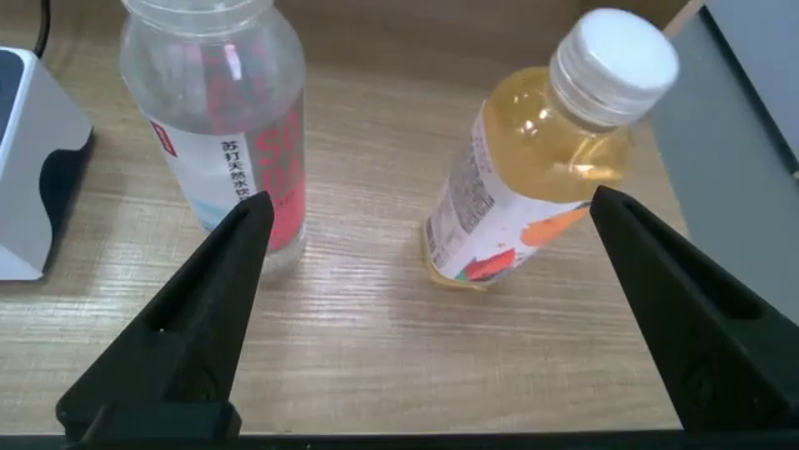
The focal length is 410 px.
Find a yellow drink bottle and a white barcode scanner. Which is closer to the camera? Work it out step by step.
Yellow drink bottle: pixel (547, 150), depth ≈ 14.3 cm
White barcode scanner: pixel (45, 125), depth ≈ 21.8 cm
Compare the depths: 14.3 < 21.8
Closer to the camera: yellow drink bottle
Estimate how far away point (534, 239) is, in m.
0.190
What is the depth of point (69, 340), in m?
0.211
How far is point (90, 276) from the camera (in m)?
0.226
